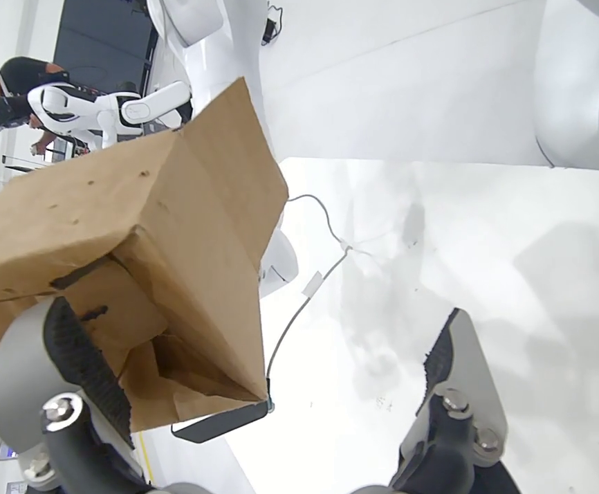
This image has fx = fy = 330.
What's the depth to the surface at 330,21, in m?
1.910 m.
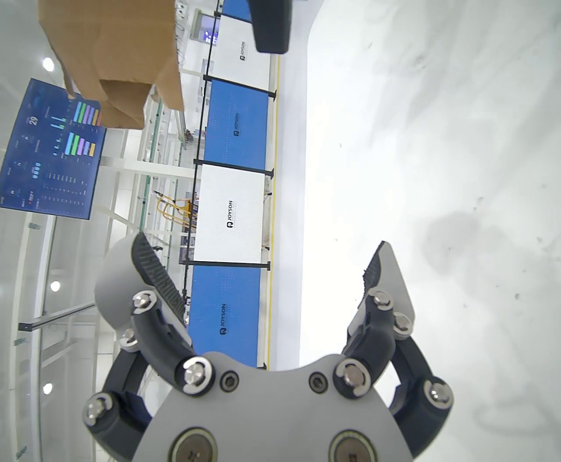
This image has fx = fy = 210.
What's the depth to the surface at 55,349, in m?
3.955 m.
